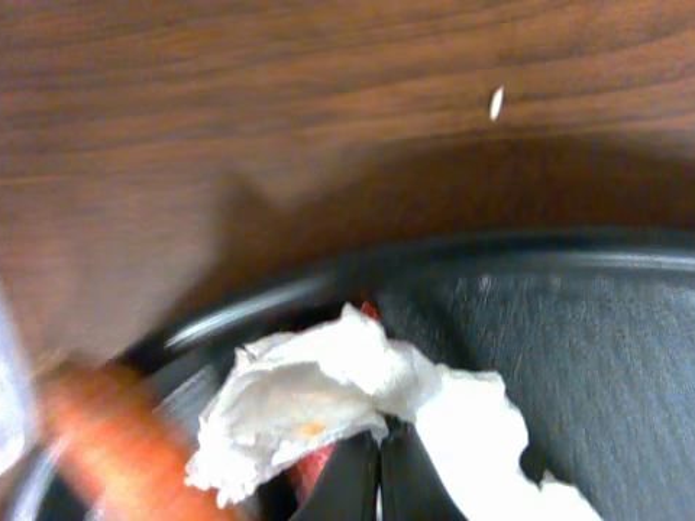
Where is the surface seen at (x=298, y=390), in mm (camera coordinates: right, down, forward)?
(-9, 26, 94)

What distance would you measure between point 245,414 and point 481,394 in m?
0.051

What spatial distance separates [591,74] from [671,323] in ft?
0.179

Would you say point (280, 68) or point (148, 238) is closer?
point (280, 68)

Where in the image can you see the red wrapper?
[307, 466]

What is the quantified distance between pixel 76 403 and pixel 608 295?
118 mm

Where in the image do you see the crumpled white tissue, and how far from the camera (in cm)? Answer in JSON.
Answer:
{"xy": [312, 398], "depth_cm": 9.3}

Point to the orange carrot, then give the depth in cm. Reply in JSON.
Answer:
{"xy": [110, 433], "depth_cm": 10.7}

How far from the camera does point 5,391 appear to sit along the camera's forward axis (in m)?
0.154

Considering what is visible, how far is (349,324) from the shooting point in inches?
3.81

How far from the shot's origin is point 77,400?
0.354 ft

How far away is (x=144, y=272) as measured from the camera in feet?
0.432

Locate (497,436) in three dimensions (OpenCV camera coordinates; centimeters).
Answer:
(3.5, 4.1, 10.6)

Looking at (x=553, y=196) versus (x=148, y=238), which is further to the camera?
(x=148, y=238)

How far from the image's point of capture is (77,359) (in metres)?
0.148

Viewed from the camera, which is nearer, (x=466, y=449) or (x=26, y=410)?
(x=466, y=449)

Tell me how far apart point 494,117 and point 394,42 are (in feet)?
0.086

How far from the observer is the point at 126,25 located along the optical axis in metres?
0.114

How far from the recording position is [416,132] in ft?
0.334

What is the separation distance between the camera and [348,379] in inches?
3.66
